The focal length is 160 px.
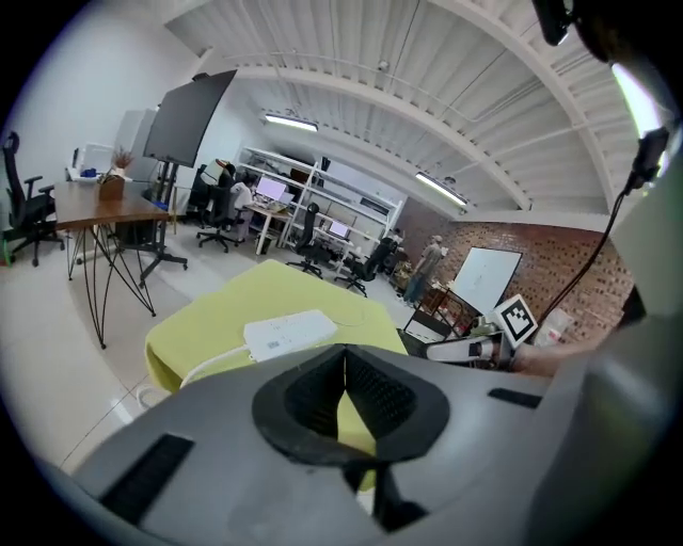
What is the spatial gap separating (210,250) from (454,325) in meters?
3.240

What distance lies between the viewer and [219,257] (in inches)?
71.42

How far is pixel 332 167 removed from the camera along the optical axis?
4860 millimetres

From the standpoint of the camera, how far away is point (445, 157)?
2191 mm

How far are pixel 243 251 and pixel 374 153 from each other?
3.187 m

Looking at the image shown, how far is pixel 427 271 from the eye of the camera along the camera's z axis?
10.852 feet

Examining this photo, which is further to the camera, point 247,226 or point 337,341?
point 247,226

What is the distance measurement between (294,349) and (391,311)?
2.662m

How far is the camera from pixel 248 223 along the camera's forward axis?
2.577m

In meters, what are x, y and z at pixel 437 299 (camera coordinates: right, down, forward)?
(1.937, 0.650, 2.995)

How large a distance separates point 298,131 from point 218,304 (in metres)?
4.535

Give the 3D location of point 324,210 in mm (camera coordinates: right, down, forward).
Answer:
(-520, -1710, 4660)

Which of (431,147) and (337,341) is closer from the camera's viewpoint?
(337,341)

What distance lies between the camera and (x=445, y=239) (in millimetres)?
3844

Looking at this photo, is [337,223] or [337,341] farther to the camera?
[337,223]

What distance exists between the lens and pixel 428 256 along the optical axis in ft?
10.875

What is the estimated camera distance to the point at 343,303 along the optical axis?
63.3 cm

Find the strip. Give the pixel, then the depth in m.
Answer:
(287, 333), 0.315 m
